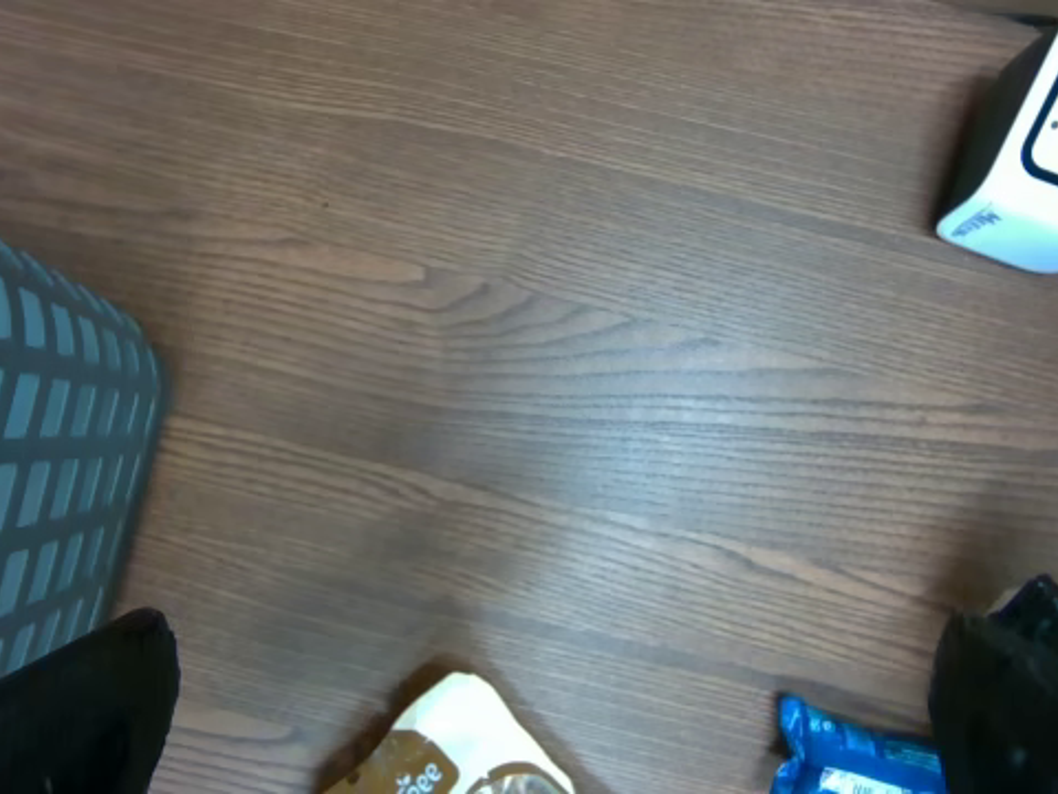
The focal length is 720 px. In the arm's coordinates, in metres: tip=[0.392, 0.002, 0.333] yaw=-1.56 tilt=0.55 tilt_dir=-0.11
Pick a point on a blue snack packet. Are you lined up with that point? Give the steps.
Blue snack packet: at (845, 759)
Where the gripper would land: (500, 504)
Gap right in the picture: about 0.201 m
Gap up in the picture: about -0.146 m
Picture right, in the arm's axes = (cos(yaw), sin(yaw)) = (cos(-1.56), sin(-1.56)) = (0.011, -1.000)
Picture up, in the arm's axes = (-sin(yaw), cos(yaw)) = (1.000, 0.011)
Move = gap right * picture right + gap up * picture up = 0.201 * (0.011, -1.000) + (-0.146) * (1.000, 0.011) = (-0.144, -0.203) m
New position = tip + move = (0.392, 0.002) + (-0.144, -0.203) = (0.248, -0.201) m
Distance to move = sqrt((-0.144)^2 + (-0.203)^2) = 0.249 m
Lined up (within 0.02 m)? 0.249 >= 0.02, so no
